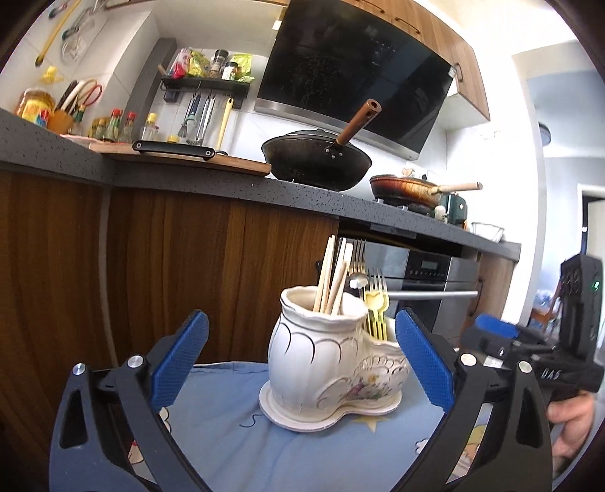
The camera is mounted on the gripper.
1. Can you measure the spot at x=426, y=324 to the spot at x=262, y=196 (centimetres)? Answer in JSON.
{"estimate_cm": 58.8}
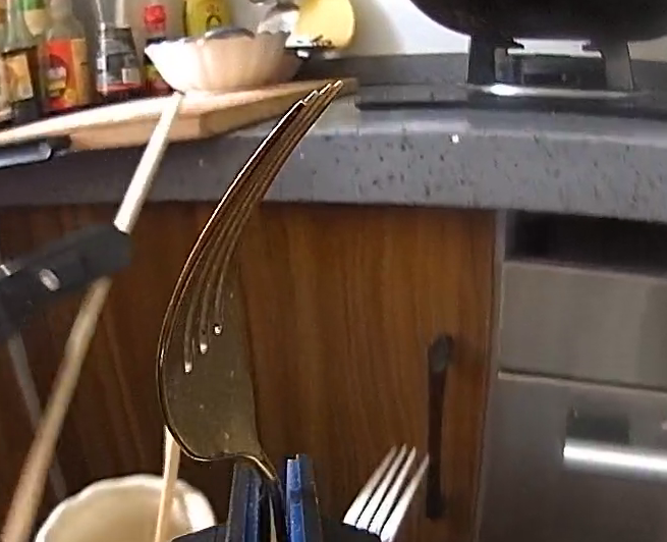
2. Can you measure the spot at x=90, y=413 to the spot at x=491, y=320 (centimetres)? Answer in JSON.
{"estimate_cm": 41.4}
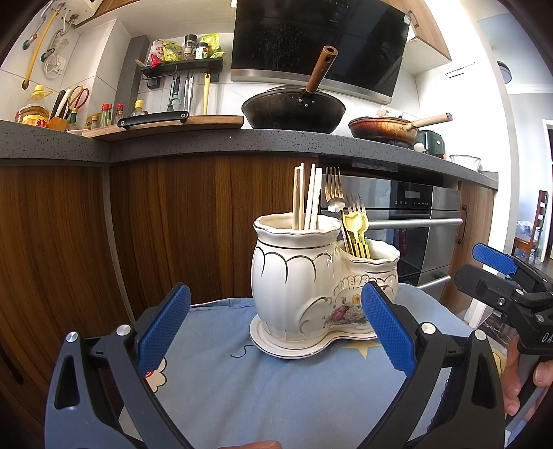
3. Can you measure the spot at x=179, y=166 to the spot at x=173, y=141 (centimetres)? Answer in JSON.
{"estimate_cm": 5.7}
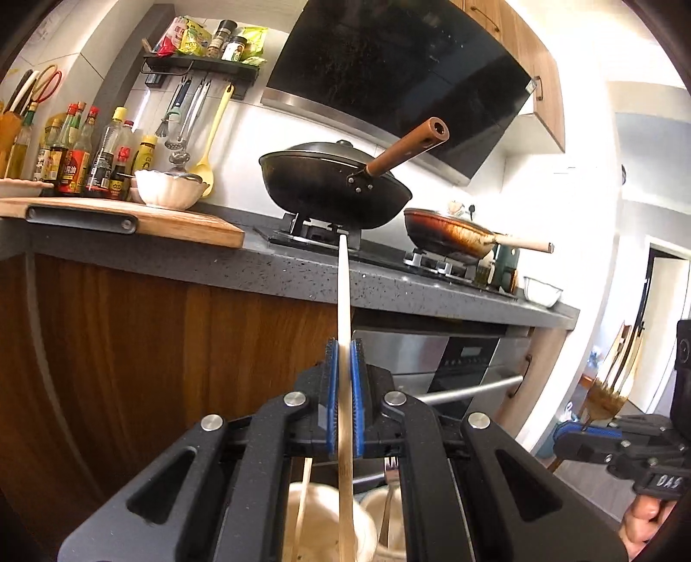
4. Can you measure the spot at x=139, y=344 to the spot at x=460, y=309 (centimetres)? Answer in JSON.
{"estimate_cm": 46.8}
